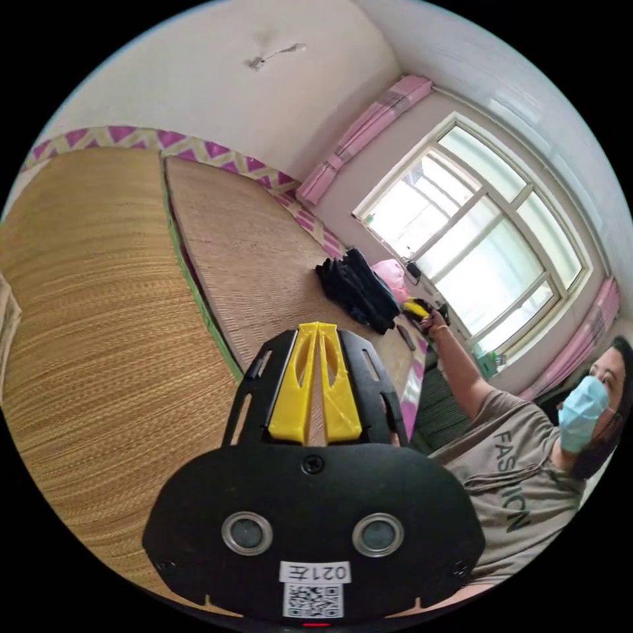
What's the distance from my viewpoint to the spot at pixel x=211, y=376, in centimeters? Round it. 43
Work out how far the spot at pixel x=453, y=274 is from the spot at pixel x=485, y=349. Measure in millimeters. 1220
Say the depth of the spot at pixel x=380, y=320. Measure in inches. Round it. 48
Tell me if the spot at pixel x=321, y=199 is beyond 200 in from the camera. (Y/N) N.
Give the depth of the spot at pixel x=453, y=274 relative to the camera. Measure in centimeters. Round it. 220
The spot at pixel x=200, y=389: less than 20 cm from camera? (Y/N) N.
